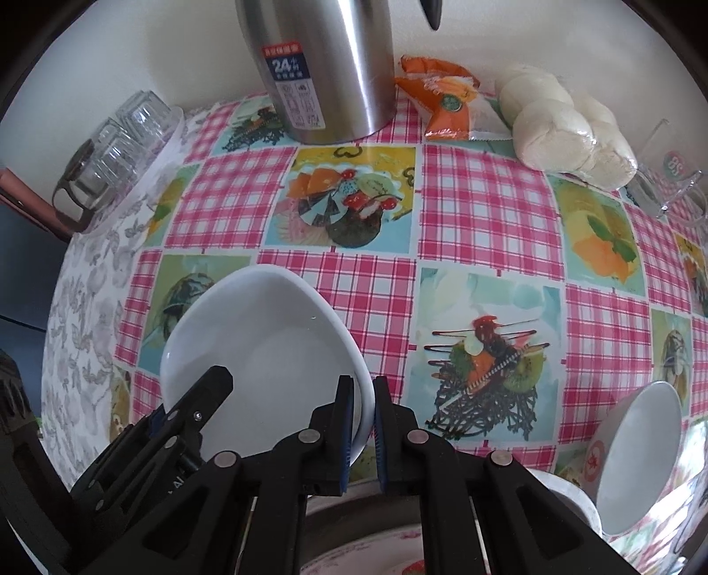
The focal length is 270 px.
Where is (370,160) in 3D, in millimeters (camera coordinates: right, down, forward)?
(10, -135, 215)

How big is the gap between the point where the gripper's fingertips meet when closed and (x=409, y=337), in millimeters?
59

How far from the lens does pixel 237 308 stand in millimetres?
140

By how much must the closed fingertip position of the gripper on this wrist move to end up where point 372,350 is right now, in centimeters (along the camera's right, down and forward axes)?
(0.8, -1.2, 4.7)

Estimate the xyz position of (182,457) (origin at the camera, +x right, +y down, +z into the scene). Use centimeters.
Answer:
(-6.4, 5.3, 7.3)

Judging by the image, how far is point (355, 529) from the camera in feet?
0.324

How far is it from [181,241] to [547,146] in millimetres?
349

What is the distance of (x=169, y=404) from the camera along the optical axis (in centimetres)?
11.5

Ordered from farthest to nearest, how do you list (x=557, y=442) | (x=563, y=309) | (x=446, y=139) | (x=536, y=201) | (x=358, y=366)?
(x=446, y=139), (x=536, y=201), (x=563, y=309), (x=557, y=442), (x=358, y=366)

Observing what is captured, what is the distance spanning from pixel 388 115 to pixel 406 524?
319 mm

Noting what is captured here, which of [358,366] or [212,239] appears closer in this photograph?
[358,366]

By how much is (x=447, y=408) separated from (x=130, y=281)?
13.07 inches

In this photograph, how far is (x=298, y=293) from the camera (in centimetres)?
12.1

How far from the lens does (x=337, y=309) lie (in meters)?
0.185

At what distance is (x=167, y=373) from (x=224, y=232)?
0.467 ft

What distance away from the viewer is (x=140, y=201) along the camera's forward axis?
0.256m

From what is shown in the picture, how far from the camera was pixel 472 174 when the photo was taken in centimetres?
19.8

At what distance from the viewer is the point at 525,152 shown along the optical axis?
0.176 m

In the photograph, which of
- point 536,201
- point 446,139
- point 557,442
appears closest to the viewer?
point 557,442

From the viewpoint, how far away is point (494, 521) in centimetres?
4.8

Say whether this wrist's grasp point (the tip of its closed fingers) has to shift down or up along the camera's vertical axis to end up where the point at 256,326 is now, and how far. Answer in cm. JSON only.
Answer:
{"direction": "up", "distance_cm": 2.8}

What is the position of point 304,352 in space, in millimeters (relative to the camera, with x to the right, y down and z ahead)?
(-33, 25, 162)

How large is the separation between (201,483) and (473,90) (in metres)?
0.322

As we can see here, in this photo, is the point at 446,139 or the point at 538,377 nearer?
the point at 538,377

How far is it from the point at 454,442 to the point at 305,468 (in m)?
0.124

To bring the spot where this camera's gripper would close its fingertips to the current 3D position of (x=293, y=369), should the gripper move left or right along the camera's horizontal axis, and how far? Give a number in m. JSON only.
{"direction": "left", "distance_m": 0.042}

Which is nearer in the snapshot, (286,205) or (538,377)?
(538,377)
